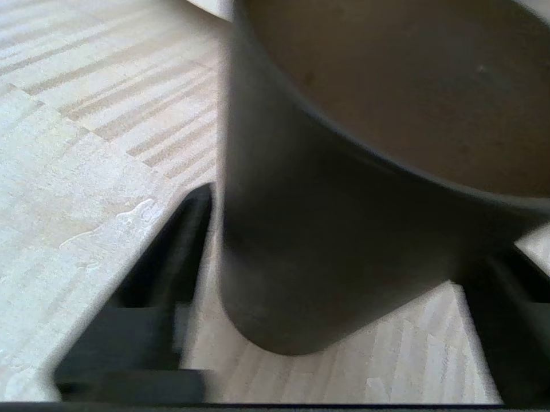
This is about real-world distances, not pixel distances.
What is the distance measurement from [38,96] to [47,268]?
4.49 inches

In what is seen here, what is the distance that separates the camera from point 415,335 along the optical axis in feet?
0.57

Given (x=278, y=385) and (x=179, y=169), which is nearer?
(x=278, y=385)

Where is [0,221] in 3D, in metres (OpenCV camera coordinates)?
(-0.123, 0.007, 0.171)

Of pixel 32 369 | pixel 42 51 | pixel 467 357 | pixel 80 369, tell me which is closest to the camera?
pixel 80 369

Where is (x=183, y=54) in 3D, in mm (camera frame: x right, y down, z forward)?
(-64, -108, 269)

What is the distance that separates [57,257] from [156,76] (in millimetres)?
137

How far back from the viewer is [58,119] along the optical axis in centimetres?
21.3

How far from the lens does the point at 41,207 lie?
0.587 ft

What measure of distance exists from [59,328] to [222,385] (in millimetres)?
68

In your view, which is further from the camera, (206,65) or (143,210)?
(206,65)

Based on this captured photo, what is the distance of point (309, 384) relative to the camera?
0.15 metres

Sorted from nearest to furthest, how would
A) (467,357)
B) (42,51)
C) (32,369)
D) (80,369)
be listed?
(80,369) → (32,369) → (467,357) → (42,51)

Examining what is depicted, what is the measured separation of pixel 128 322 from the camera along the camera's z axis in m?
0.10

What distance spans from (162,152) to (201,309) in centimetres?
9.5

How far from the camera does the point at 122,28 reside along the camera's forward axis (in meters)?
0.28

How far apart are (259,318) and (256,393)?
0.03m

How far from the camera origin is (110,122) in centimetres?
21.9

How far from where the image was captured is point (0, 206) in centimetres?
17.6

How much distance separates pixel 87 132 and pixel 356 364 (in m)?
0.18

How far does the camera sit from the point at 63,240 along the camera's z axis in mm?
171

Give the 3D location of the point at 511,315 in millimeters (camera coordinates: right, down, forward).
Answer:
(69, 32, 104)

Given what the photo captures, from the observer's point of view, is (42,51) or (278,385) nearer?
(278,385)
